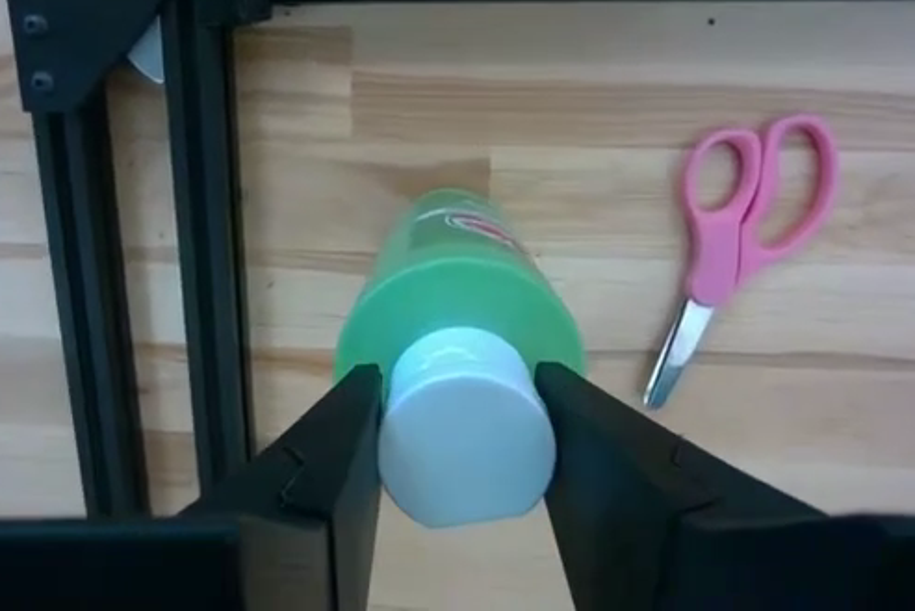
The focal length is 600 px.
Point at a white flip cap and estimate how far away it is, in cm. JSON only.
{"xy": [466, 441], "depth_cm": 8.8}
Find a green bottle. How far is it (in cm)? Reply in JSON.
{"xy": [459, 322], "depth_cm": 11.1}
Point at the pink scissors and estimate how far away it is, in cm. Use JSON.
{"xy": [730, 255], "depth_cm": 23.5}
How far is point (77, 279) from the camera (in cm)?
24.9
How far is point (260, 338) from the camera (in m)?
0.266
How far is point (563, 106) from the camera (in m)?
0.231
